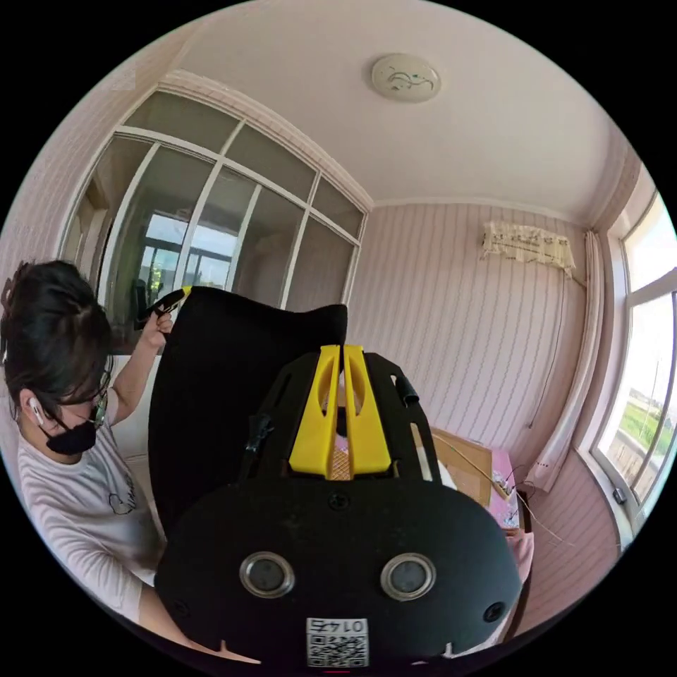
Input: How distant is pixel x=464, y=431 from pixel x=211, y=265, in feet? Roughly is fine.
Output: 9 ft
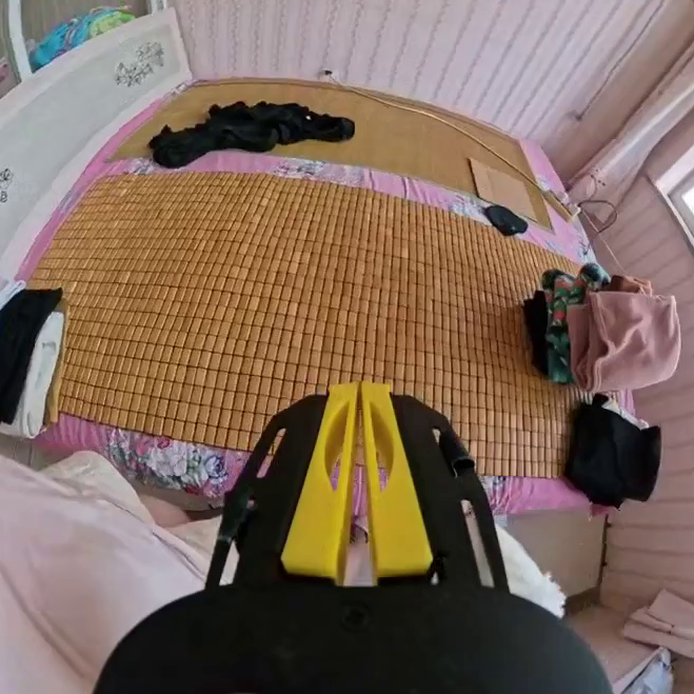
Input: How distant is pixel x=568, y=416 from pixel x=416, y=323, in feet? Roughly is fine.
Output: 2 ft
